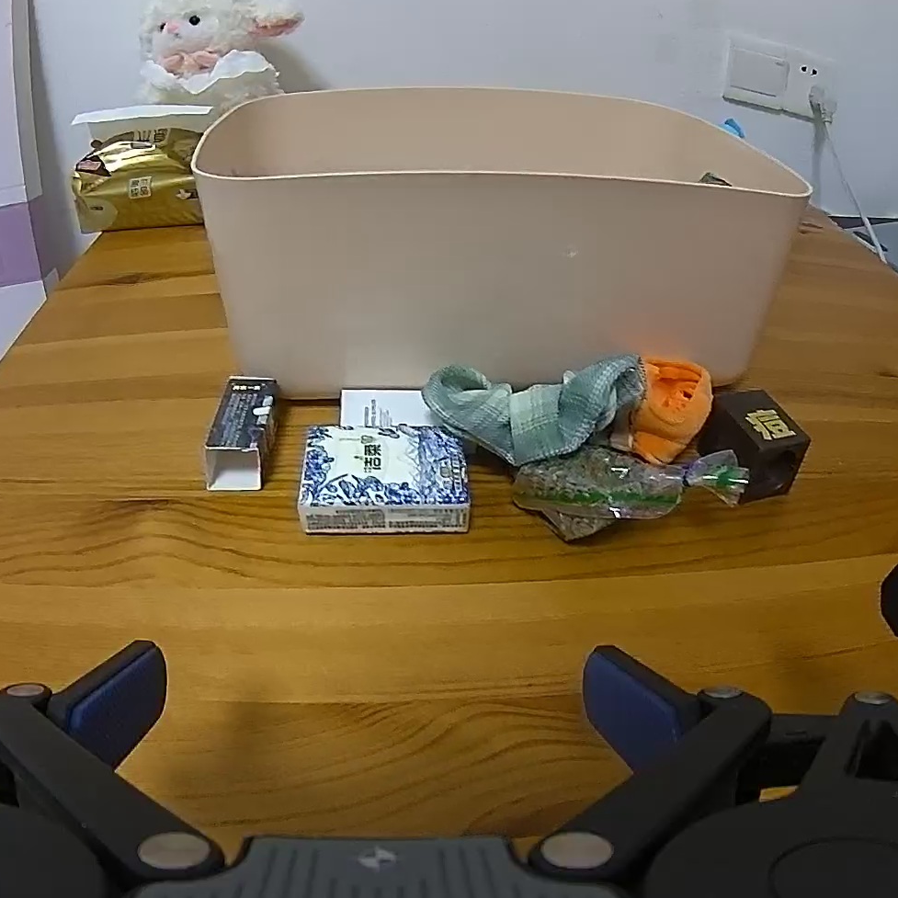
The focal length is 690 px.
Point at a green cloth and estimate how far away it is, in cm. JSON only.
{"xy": [547, 420], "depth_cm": 25.3}
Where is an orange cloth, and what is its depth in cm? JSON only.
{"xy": [675, 407], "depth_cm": 29.2}
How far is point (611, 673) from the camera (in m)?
0.126
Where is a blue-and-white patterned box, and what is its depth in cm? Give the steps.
Pixel: (368, 478)
Opposite edges: (301, 479), (467, 479)
Span in the image = 467 - 301 = 166 px
Actual span ~ 6.4 cm
Distance = focal length * actual span / span in the image = 690 * 6.4 / 166 = 26.6 cm
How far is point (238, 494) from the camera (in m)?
0.294
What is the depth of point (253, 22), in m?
0.545
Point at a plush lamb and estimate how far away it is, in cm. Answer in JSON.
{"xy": [204, 21], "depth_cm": 52.3}
